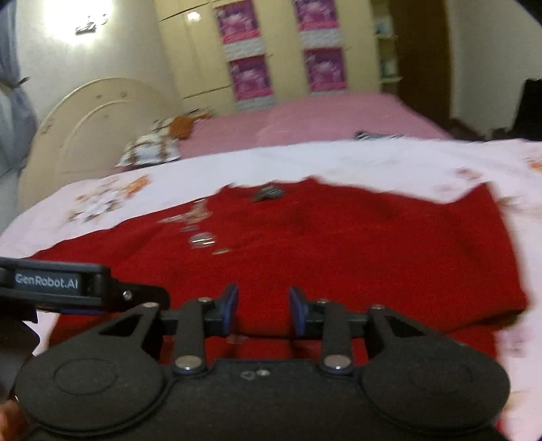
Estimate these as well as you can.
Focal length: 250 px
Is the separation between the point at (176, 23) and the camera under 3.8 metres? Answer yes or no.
yes
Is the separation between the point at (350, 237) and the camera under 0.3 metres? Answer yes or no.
yes
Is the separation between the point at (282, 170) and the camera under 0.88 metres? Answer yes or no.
yes
